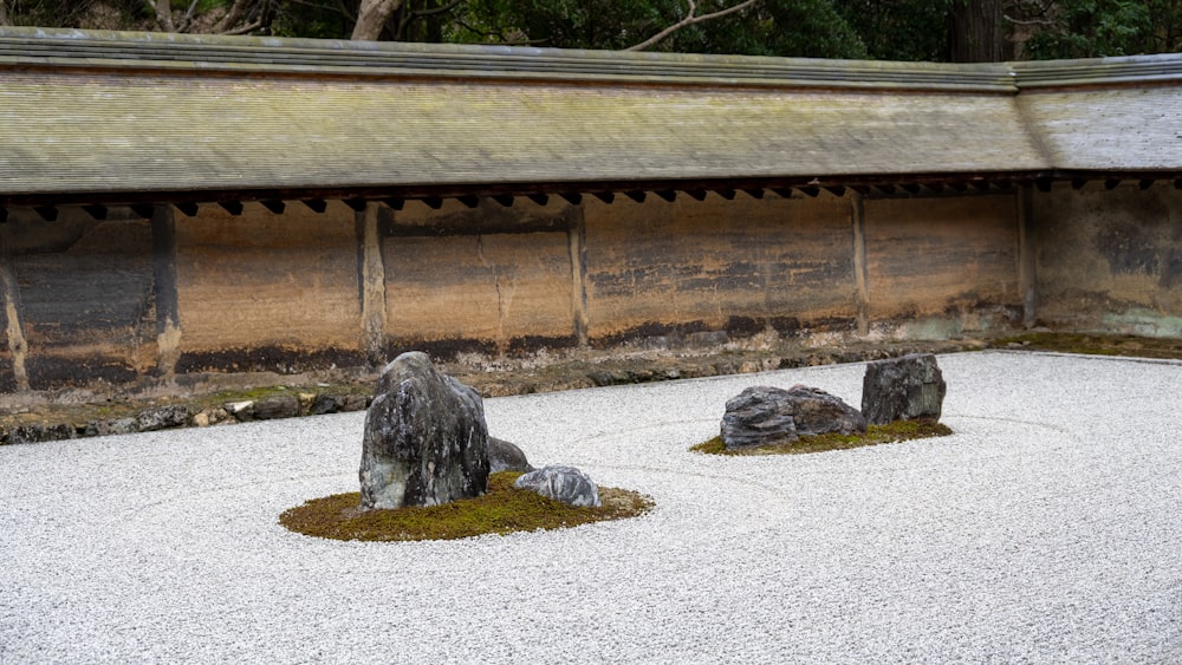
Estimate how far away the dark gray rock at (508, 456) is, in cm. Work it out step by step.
Edges: (490, 468), (534, 468)
Actual span ~ 28.7 cm
Apparent span = 534 - 490 = 44 px
Focal length ~ 1430 px
Distance from the camera = focal length * actual span / apparent span = 1430 * 28.7 / 44 = 932.8 cm
